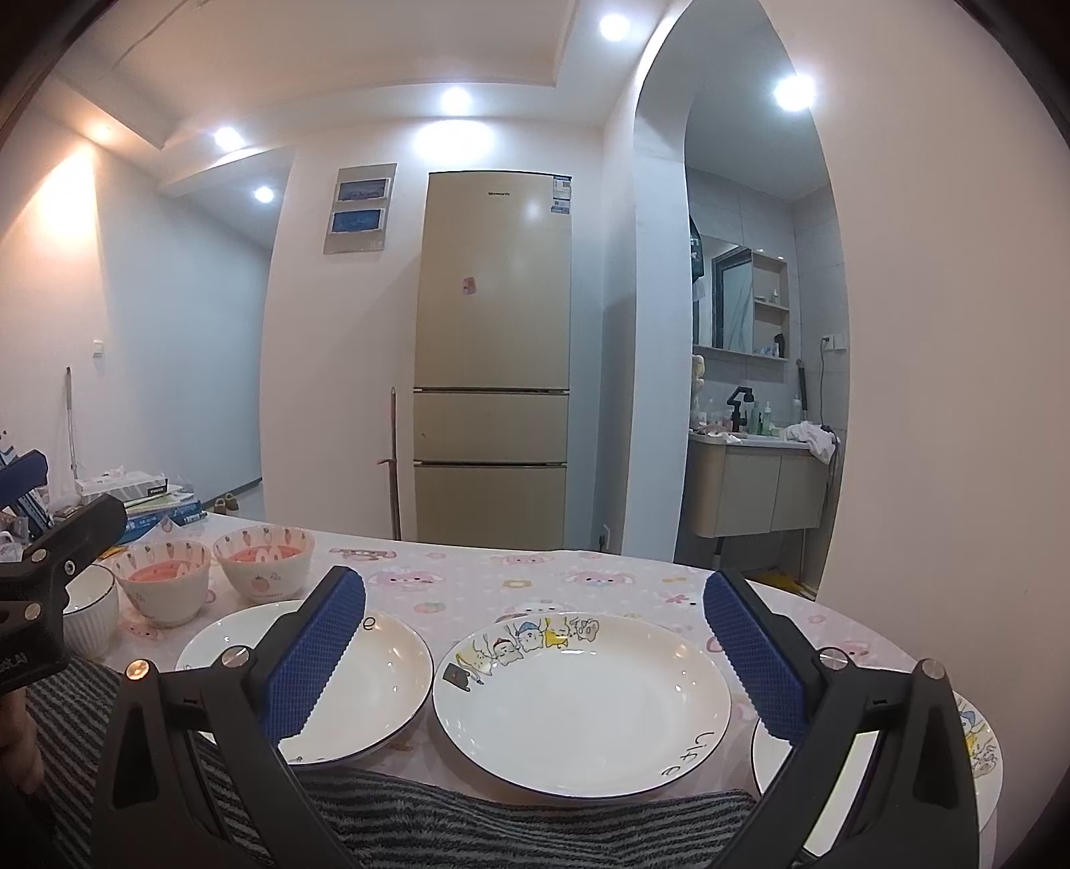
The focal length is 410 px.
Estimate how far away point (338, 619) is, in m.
0.09
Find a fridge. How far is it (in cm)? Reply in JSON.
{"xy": [495, 261], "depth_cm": 129.0}
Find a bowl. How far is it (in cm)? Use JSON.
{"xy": [258, 568], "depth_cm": 32.3}
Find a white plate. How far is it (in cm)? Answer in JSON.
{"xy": [562, 704], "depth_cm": 26.3}
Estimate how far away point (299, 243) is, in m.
1.64
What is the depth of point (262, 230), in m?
2.66
